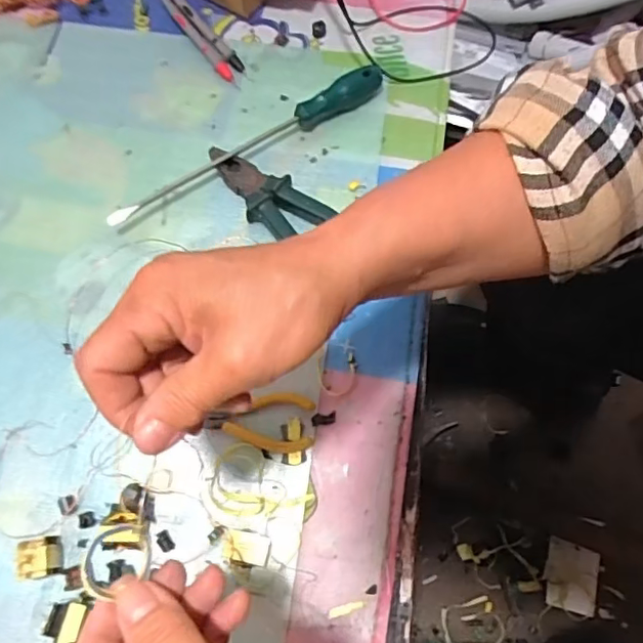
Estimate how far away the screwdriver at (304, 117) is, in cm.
53.9
